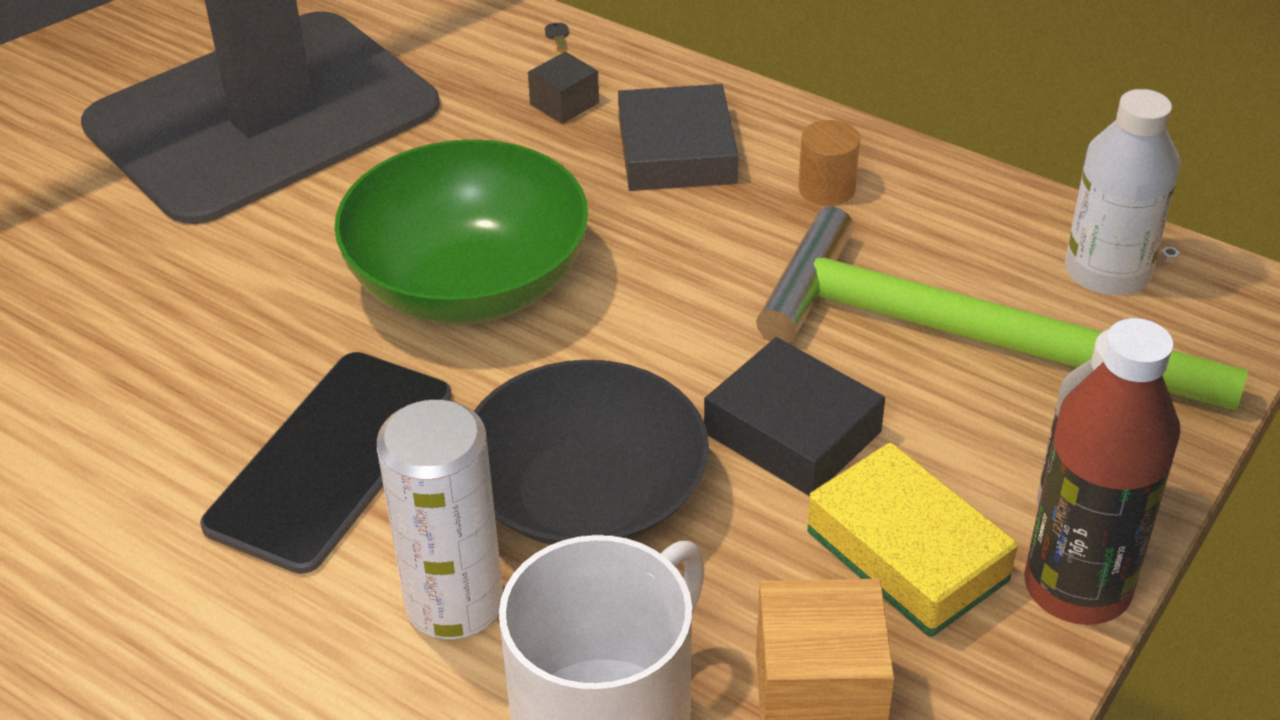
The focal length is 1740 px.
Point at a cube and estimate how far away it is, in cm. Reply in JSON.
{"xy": [823, 650], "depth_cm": 83.7}
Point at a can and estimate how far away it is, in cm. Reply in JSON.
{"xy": [442, 517], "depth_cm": 84.7}
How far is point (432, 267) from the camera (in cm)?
113.2
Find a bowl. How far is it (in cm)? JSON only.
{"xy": [462, 229], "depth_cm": 115.7}
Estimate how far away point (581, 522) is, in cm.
97.2
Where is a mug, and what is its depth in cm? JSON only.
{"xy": [601, 631], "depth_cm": 88.7}
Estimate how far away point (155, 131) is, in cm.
123.4
